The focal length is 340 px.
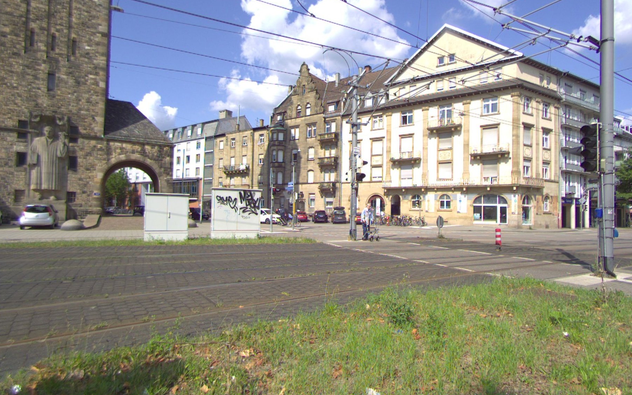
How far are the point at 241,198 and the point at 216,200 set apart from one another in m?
1.03

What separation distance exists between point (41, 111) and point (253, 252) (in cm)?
2545

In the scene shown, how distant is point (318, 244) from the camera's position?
12905 mm

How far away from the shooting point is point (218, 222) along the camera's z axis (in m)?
14.2

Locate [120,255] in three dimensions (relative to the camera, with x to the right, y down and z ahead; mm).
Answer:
(-5107, 1468, 9007)

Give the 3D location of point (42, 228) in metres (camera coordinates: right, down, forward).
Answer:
(-16.21, 1.79, 20.35)

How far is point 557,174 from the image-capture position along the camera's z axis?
43014 millimetres

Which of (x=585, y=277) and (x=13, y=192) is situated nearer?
(x=585, y=277)

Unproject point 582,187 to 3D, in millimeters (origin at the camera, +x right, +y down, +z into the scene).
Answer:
(35550, -1321, 45813)

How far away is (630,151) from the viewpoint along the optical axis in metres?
53.0

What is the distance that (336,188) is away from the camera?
2049 inches

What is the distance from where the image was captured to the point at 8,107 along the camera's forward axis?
2519 centimetres

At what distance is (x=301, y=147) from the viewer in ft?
184

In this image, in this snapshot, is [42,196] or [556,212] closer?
[42,196]

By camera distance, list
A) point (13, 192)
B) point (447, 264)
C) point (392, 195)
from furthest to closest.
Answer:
1. point (392, 195)
2. point (13, 192)
3. point (447, 264)

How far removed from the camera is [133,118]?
30.7 m

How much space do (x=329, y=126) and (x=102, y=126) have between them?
32.0m

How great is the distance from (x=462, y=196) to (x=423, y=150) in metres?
7.57

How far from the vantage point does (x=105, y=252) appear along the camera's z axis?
974 centimetres

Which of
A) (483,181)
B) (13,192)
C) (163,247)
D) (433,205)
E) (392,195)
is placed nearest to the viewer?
(163,247)

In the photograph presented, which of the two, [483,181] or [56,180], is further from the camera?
[483,181]

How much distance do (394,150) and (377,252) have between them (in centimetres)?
3773

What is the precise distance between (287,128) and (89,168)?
34.5 meters
